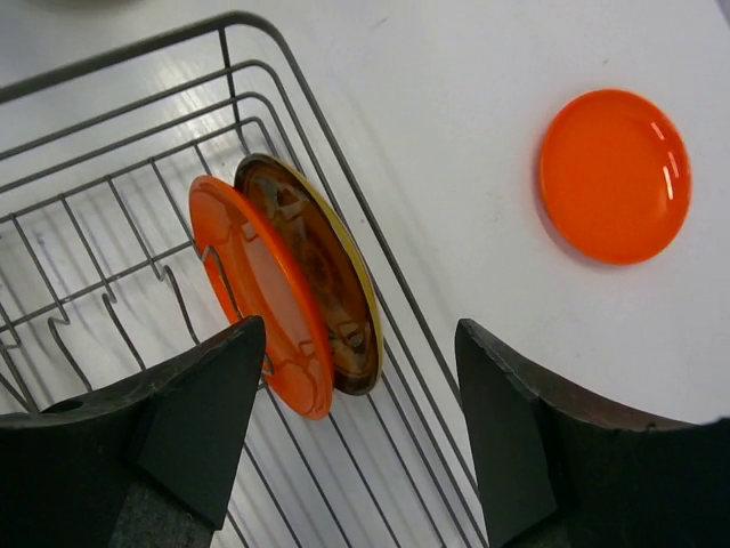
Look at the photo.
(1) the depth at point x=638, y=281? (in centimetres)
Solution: Close to 39.7cm.
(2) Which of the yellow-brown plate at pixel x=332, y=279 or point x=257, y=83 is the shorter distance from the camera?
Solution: The yellow-brown plate at pixel x=332, y=279, it seems.
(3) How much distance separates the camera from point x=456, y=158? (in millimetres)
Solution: Around 365mm.
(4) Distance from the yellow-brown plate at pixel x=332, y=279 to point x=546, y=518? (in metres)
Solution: About 0.147m apart.
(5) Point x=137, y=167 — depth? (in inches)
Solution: The depth is 12.3in.
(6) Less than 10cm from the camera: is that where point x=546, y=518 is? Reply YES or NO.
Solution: YES.
